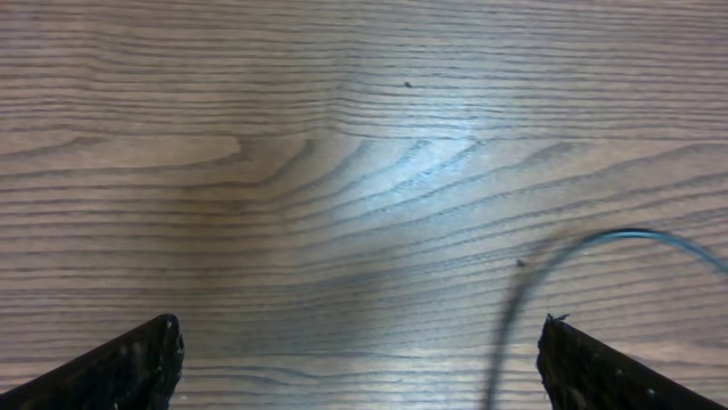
the spot at (377, 374) camera distance: 21 cm.
the spot at (675, 106) observed depth: 22 cm.
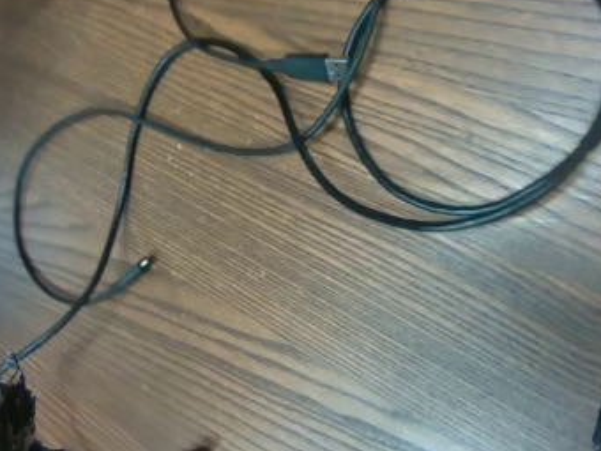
the spot at (202, 200) camera distance: 36 cm.
the spot at (30, 27) observed depth: 43 cm.
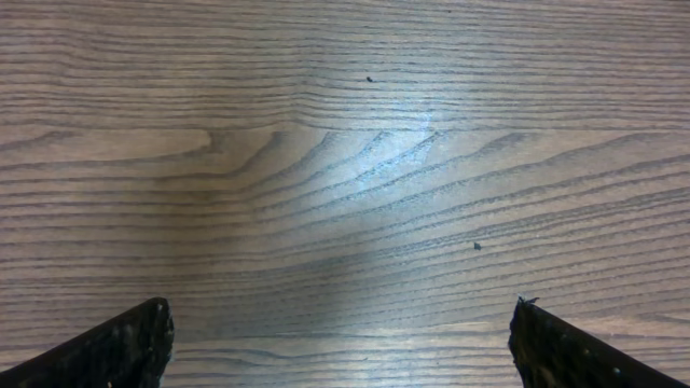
the spot at (439, 28) camera distance: 21 cm.
the spot at (579, 106) observed depth: 22 cm.
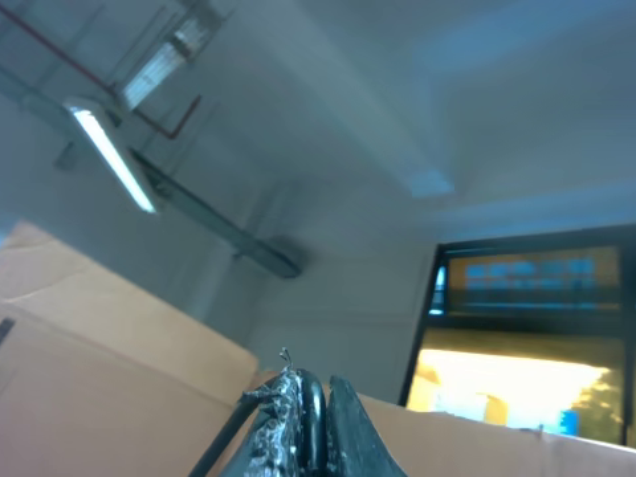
the spot at (268, 372) camera distance: 118 cm.
the spot at (290, 252) observed depth: 523 cm.
